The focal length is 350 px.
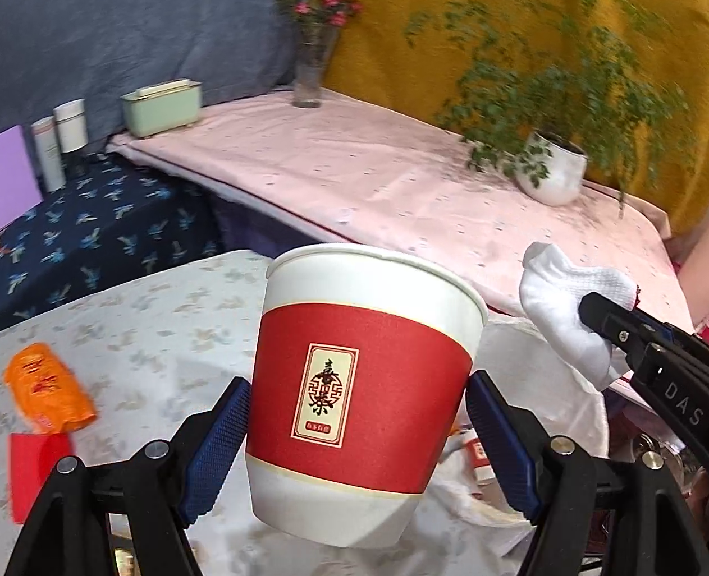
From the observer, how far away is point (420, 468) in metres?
0.089

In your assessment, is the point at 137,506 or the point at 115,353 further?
the point at 115,353

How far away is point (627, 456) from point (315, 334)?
0.708 metres

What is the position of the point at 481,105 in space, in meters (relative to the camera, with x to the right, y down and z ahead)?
(0.248, -0.357, 0.576)

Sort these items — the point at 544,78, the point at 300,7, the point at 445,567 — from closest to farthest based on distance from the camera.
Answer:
the point at 445,567, the point at 544,78, the point at 300,7

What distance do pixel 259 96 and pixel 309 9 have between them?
0.378m

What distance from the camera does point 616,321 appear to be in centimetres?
13.0

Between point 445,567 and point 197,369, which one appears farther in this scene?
point 197,369

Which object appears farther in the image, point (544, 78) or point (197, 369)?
point (544, 78)

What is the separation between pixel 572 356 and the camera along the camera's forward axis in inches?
6.47

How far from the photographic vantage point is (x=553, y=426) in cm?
37.0

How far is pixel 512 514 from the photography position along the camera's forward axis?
22.6 centimetres

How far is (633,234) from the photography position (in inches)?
25.36

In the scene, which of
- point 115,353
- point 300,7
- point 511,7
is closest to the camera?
point 115,353

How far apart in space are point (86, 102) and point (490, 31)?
0.985 meters

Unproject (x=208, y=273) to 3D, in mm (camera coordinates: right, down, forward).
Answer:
(-188, -18, 418)

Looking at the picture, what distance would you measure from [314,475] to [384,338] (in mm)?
42

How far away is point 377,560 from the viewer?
0.670 ft

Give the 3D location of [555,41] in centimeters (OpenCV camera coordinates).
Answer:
(49.8, -61.0, 58.2)

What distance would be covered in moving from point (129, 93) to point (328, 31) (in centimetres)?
61.1

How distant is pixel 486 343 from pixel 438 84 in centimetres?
82.9

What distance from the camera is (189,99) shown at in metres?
0.691

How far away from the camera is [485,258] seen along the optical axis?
0.455 metres
